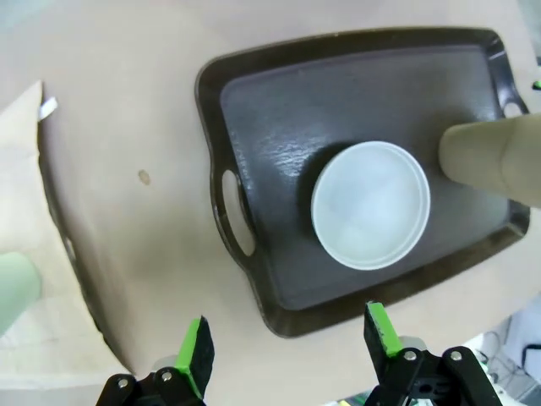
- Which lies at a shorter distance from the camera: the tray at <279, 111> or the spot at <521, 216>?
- the tray at <279, 111>
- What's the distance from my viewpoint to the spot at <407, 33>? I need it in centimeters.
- 29.1 cm
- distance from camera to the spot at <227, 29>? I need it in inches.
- 10.6 in
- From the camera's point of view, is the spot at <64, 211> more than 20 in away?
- no
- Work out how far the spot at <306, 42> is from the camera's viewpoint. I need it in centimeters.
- 26.6 cm
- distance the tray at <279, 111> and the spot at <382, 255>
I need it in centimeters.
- 18.5 cm
